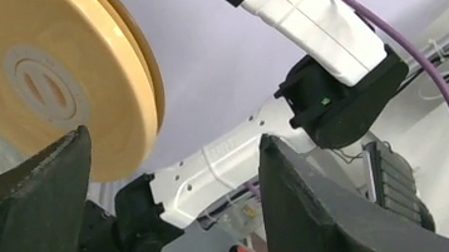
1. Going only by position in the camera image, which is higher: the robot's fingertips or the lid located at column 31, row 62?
the lid located at column 31, row 62
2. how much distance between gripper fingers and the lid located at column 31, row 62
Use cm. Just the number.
7.0
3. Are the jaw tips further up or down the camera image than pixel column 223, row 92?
down
